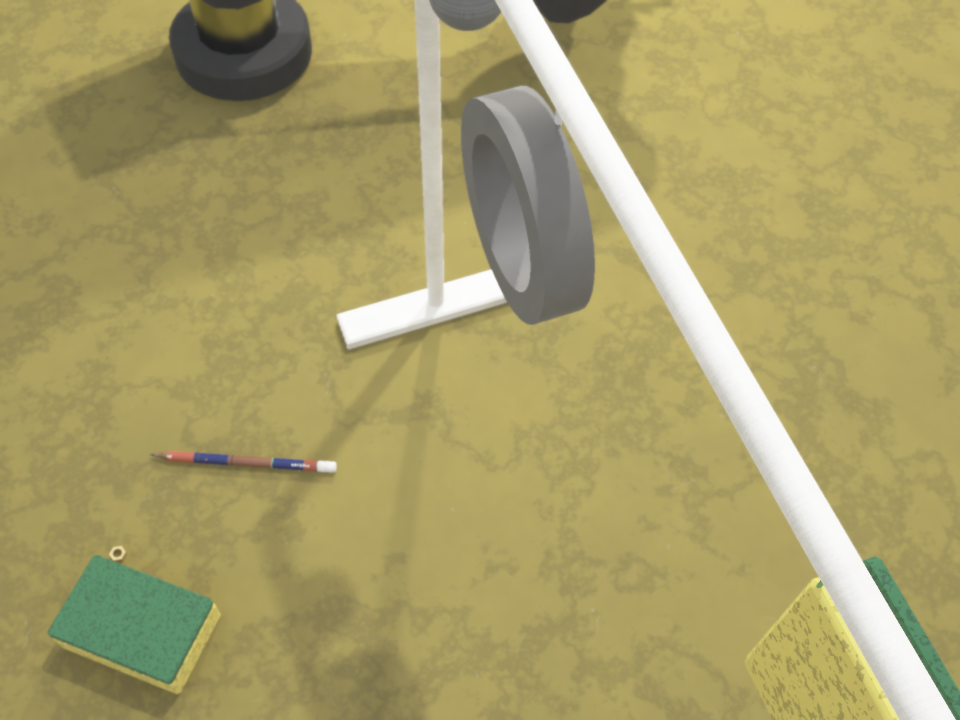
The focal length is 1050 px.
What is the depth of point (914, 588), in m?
0.747
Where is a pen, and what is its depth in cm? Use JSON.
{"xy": [247, 461], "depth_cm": 78.2}
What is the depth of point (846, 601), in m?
0.314
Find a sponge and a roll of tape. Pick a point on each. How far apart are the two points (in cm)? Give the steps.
Sponge: at (135, 623), depth ≈ 69.3 cm
Roll of tape: at (540, 199), depth ≈ 44.0 cm
Difference across the image ≈ 35.0 cm
Depth difference = 69.3 − 44.0 = 25.3 cm
Distance = √(difference across the image² + depth difference²) = √(35.0² + 25.3²) = 43.2 cm
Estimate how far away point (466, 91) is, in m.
0.999
